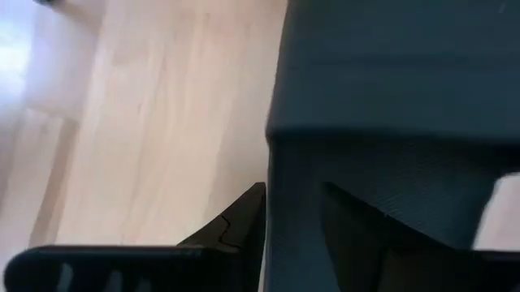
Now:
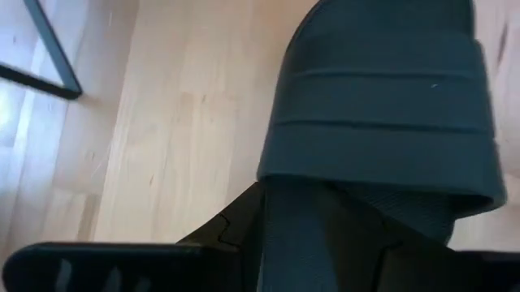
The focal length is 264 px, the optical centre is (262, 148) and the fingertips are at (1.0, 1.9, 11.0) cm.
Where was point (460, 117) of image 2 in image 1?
out of view
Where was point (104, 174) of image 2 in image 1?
[85, 97]
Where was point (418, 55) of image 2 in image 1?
out of view
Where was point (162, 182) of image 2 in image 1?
[152, 110]
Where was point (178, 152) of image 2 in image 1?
[172, 77]
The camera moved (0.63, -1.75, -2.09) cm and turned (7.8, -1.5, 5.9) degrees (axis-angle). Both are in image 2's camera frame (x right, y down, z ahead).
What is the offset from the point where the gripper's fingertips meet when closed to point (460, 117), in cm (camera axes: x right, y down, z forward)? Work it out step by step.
In image 1: out of view, so can't triangulate
Depth ≈ 10.9 cm
Right of the camera = (x - centre x) · depth / focal length = (460 - 262) · 10.9 / 264 = 8.2 cm
Down from the camera = (y - centre y) · depth / focal length = (117 - 148) · 10.9 / 264 = -1.3 cm
Offset = (right, down, depth) - fingertips = (8.2, -1.3, 10.9) - (1.0, 1.9, 11.0) = (7.2, -3.2, -0.1) cm
Between the fingers? no
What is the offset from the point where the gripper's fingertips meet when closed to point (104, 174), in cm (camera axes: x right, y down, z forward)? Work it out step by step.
In image 1: (85, 97)
Lens distortion: small
Corrected for the turn = (85, 97) rotated by (-7.8, 1.5, -5.9) degrees = (95, 151)
Parallax in y = 151 - 174 = -23 px
Pixels from centre = 151 - 148 = 3 px
Depth = (focal length · move down - pixels from centre · move ahead) / parallax = (264 · (-1.75) - 3 · (-2.09)) / (-23) = (-462 - (-6.27)) / (-23) = -455.73 / (-23) = 19.8 cm
Right of the camera ≈ -12.0 cm
Down from the camera ≈ 2.0 cm
Offset = (right, down, depth) - fingertips = (-12.0, 2.0, 19.8) - (1.0, 1.9, 11.0) = (-13.0, 0.1, 8.8) cm
Between the fingers? no
